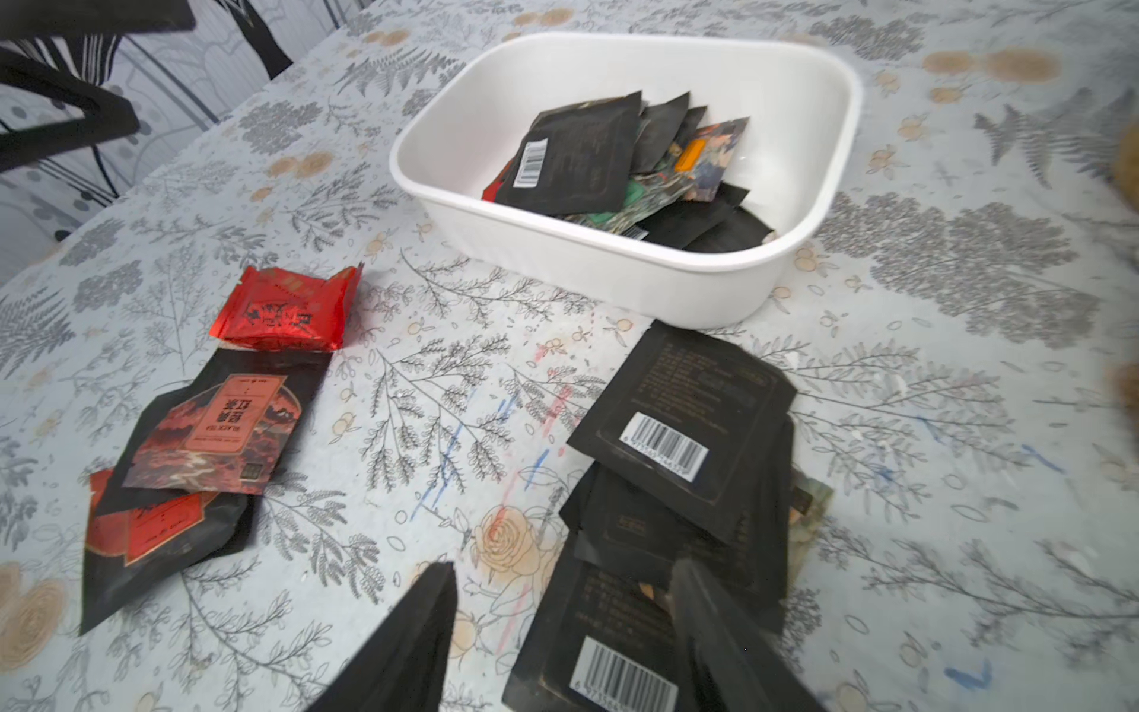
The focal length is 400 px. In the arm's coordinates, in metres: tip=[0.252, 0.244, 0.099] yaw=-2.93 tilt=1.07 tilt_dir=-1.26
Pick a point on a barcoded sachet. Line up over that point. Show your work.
Barcoded sachet: pixel (604, 653)
Spot straight below the gripper: (601, 609)
Error right in the picture ≈ 0.001 m
Error up in the picture ≈ -0.014 m
Picture right, in the arm's axes = (cos(yaw), sin(yaw)) = (cos(-2.93), sin(-2.93)) = (-0.978, -0.210)
Picture up, in the arm's axes = (-sin(yaw), cos(yaw)) = (0.210, -0.978)
Move = error right × picture right + error up × picture up = 0.001 × (-0.978, -0.210) + (-0.014) × (0.210, -0.978) = (-0.004, 0.013) m
New position = tip + move = (0.252, 0.244) + (-0.004, 0.013) = (0.248, 0.257) m
Length of the move = √((-0.004)² + 0.013²) = 0.014 m
Lined up to begin with (within 0.02 m)? 0.014 < 0.02, so yes
